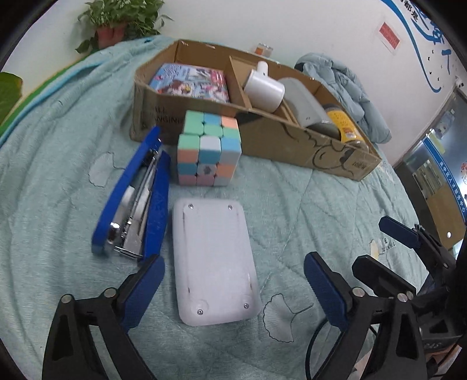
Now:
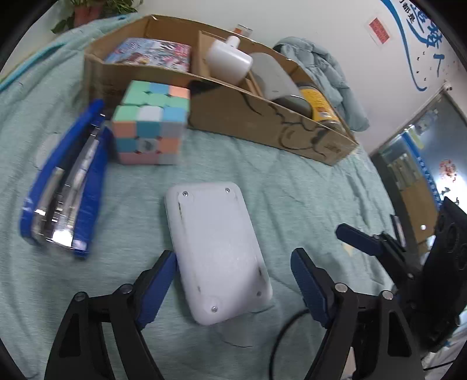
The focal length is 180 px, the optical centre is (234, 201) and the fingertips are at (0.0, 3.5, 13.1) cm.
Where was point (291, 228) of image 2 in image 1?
[326, 239]
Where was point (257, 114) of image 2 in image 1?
[294, 140]
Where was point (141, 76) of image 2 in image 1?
[193, 107]
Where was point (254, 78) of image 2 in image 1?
[287, 104]
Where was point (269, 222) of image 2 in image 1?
[308, 234]
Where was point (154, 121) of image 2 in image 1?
[215, 150]
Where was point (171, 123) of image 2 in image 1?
[229, 152]
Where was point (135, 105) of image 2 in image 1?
[196, 135]
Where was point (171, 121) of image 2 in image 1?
[229, 150]
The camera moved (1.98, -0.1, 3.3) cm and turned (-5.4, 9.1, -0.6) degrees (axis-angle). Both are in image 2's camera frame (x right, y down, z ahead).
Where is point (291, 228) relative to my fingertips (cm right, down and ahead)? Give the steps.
Match in image 1: (326, 239)
Lens distortion: too large to triangulate
Depth ≈ 19.9 cm
Right of the camera ≈ 6.7 cm
Down from the camera ≈ 3.1 cm
From the fingertips = (right, down, depth) − fingertips = (6.7, 3.1, 19.9) − (0.0, 3.5, 13.1) = (6.7, -0.4, 6.8) cm
Between the fingers? no
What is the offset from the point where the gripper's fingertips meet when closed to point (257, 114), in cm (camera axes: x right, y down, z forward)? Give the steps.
Match in image 1: (294, 140)
Lens distortion: too large to triangulate
Depth ≈ 20.3 cm
Right of the camera ≈ 2.9 cm
Down from the camera ≈ -10.8 cm
From the fingertips = (right, down, depth) − fingertips = (2.9, -10.8, 20.3) − (0.0, 3.5, 13.1) = (2.9, -14.3, 7.2) cm
Between the fingers? no
